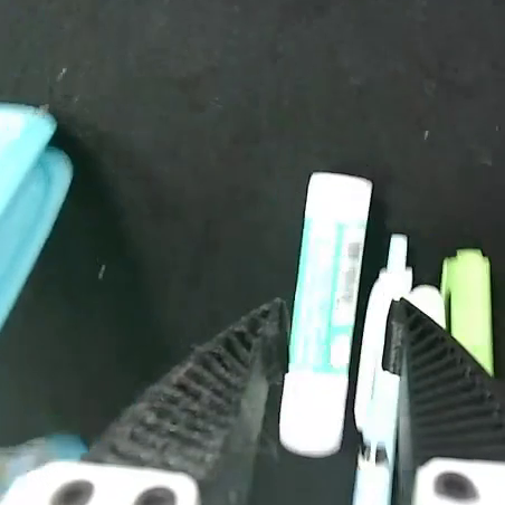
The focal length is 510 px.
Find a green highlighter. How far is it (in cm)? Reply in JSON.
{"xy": [466, 272], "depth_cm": 16.3}
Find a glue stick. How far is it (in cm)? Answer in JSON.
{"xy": [336, 199], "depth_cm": 15.7}
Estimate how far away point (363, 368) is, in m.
0.167
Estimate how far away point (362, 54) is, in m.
0.166
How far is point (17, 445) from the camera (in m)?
0.191
